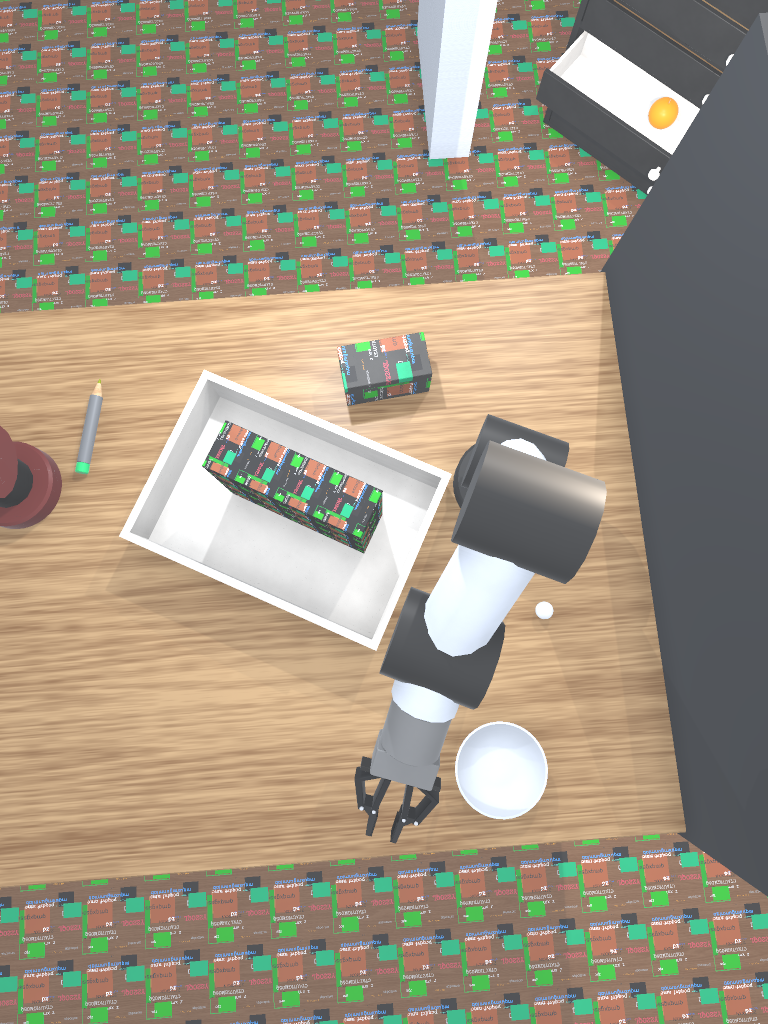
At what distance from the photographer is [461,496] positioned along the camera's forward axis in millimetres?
932

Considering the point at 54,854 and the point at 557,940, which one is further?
the point at 557,940

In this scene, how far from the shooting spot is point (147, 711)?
35.94 inches

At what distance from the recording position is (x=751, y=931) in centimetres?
157.1

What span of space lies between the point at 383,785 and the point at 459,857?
1.013 meters

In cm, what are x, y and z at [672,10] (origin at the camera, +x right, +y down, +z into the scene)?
(64.0, -111.2, 144.3)

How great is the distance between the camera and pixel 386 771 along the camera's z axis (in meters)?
0.741

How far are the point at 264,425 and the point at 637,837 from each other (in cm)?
138.4

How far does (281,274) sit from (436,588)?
1.463 metres

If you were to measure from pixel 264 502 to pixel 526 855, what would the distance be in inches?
48.40

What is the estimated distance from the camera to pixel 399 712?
714 mm

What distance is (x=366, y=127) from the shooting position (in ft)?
6.398

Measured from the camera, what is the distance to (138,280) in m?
1.862

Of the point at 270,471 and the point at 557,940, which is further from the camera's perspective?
the point at 557,940

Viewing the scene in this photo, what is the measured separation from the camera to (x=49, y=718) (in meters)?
0.911

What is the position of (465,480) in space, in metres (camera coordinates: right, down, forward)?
(0.103, -0.040, 0.824)
